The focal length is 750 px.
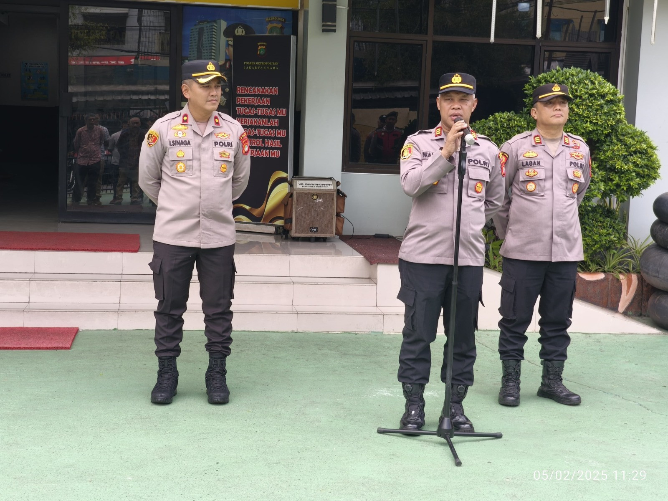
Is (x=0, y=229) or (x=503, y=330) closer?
(x=503, y=330)

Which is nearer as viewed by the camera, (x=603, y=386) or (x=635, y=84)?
(x=603, y=386)

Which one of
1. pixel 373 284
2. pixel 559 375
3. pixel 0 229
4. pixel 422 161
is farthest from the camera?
pixel 0 229

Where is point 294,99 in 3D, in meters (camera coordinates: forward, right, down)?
(7.88, -0.42, -1.59)

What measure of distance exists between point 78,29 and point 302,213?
313 cm

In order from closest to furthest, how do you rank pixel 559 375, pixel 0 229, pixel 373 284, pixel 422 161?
pixel 422 161 < pixel 559 375 < pixel 373 284 < pixel 0 229

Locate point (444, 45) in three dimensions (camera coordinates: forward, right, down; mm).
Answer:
(7902, 1173, -2172)

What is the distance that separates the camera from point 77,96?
25.7 feet

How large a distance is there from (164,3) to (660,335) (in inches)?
229

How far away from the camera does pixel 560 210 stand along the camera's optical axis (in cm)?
409

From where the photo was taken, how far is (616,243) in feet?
20.9

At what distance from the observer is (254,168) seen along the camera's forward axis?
777cm

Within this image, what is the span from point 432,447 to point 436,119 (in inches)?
205

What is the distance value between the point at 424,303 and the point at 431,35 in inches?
197

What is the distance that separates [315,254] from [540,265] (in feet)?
8.43

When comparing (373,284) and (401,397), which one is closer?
(401,397)

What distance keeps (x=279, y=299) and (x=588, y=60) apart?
458cm

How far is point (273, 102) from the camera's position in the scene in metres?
7.77

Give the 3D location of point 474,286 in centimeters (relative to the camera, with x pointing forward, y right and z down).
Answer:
(355, 67, 17)

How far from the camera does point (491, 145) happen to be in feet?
12.0

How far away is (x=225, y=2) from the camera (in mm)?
7910

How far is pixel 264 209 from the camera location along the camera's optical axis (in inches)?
304

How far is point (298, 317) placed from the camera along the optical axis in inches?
216
